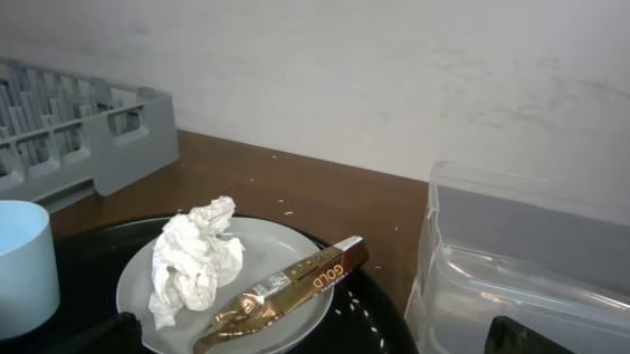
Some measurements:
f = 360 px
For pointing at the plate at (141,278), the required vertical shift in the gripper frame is down.
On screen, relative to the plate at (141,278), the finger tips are lower.
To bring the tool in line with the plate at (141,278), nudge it left.
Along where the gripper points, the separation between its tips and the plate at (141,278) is 192 mm.
